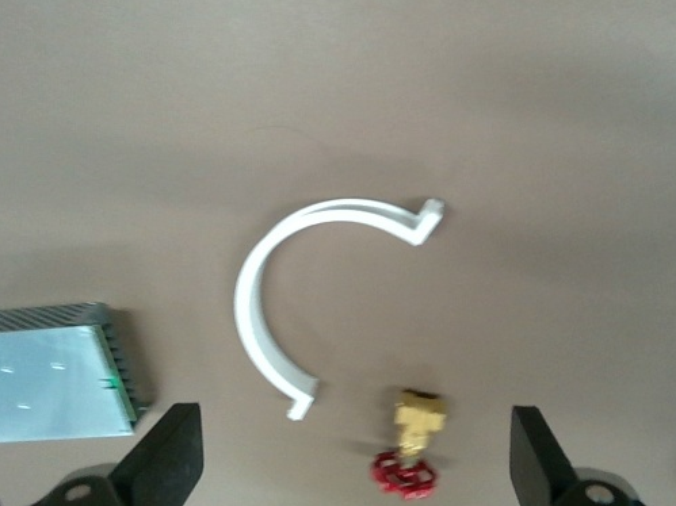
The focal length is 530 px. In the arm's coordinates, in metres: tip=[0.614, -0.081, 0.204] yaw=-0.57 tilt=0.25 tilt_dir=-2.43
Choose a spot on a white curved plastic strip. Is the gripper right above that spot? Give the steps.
White curved plastic strip: pixel (409, 226)
Going straight down, the gripper lands at: (393, 238)
Gap right in the image ≈ 0.011 m
Gap up in the image ≈ 0.006 m
Image right, in the arm's axes = (cos(yaw), sin(yaw)) = (cos(-0.57), sin(-0.57)) = (0.842, -0.540)
Image up, in the arm's axes = (-sin(yaw), cos(yaw)) = (0.540, 0.842)
Move = gap right × image right + gap up × image up = 0.011 × (0.842, -0.540) + 0.006 × (0.540, 0.842) = (0.013, -0.001) m
Target = tip + move = (0.614, -0.081) + (0.013, -0.001) = (0.627, -0.082) m
Length of the move = √(0.013² + (-0.001)²) = 0.013 m
Lined up (within 0.02 m)? 0.013 < 0.02, so yes
